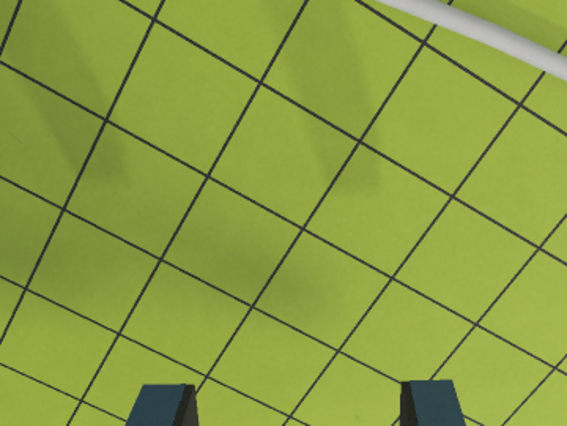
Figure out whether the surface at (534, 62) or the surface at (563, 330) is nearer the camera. That would be the surface at (534, 62).
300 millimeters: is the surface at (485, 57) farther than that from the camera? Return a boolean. False
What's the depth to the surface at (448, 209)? It's 145 millimeters away.
